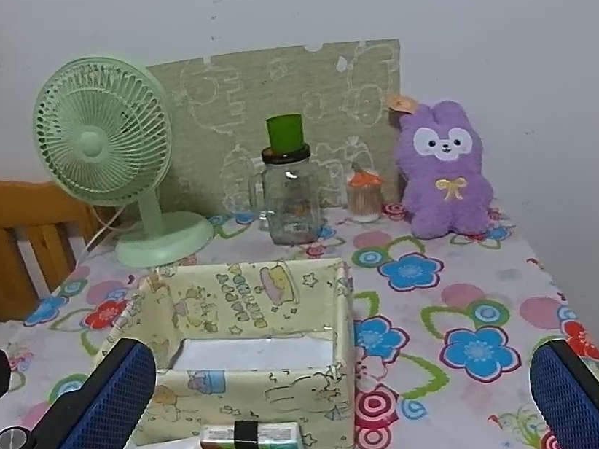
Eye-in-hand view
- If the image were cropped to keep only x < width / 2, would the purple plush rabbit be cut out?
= yes
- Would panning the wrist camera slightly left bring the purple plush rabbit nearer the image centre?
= no
